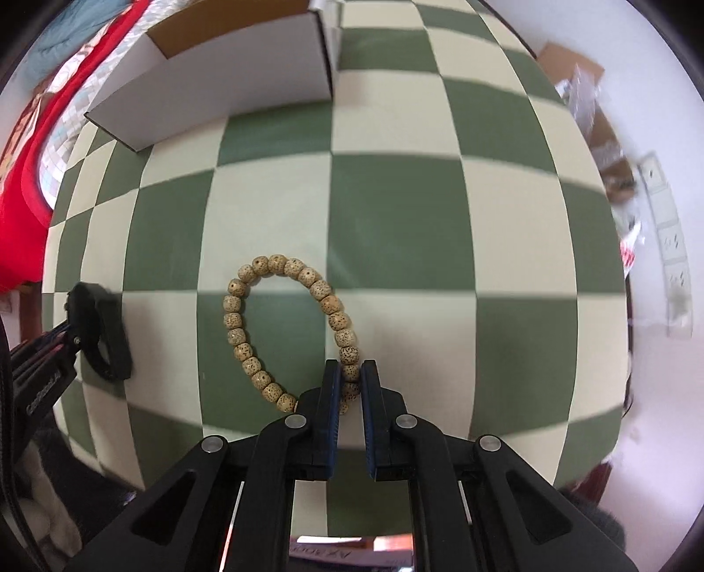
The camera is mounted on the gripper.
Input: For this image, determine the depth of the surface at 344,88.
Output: Along the camera's viewing axis, the surface at 344,88 is 0.138 meters out.
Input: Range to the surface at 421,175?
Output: The distance from the camera to the surface at 421,175 is 0.130 meters.
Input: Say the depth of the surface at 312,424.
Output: From the viewpoint of this photo, the surface at 312,424 is 0.074 meters away.
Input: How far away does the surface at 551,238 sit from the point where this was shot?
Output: Measured from the camera, the surface at 551,238 is 0.123 meters away.
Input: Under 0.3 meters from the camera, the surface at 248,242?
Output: yes
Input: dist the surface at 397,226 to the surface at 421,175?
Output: Going straight from the surface at 397,226 to the surface at 421,175 covers 0.034 meters.
